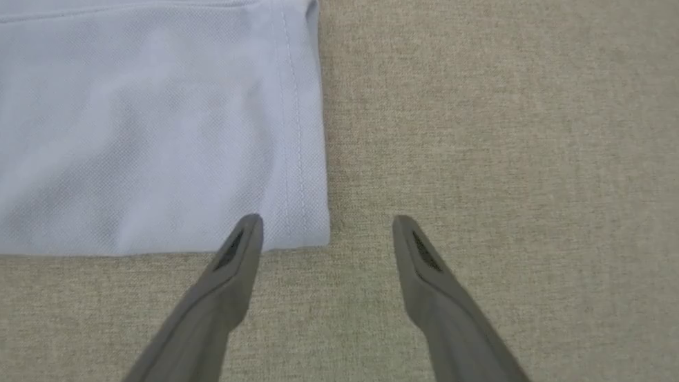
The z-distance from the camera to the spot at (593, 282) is 16.0 centimeters.
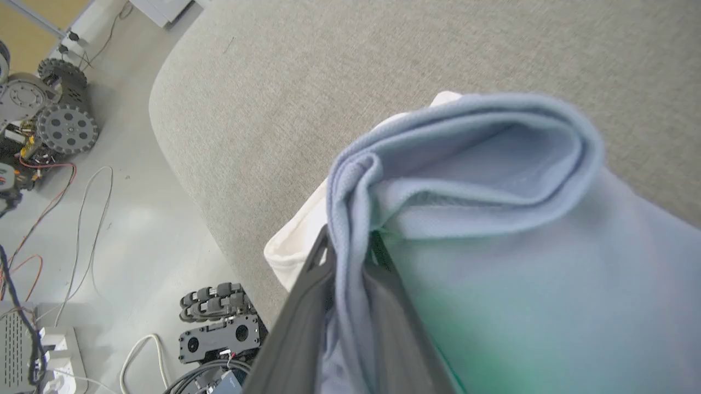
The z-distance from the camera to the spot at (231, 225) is 22.1 centimeters.
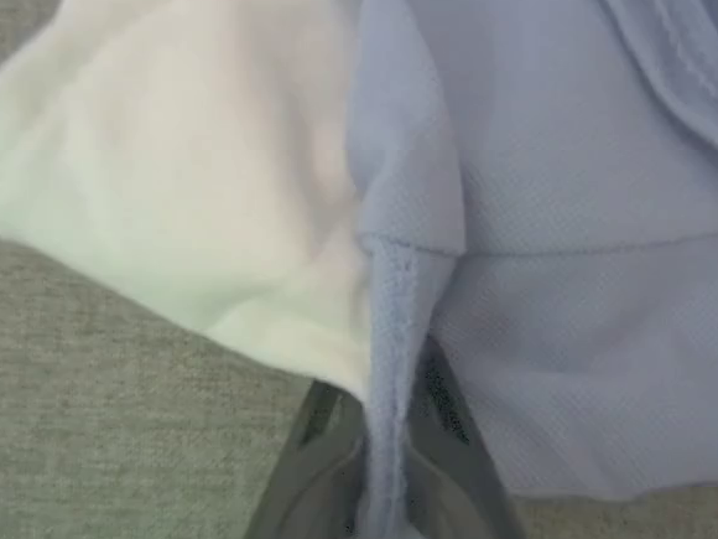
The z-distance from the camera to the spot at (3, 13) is 11.9 centimeters.
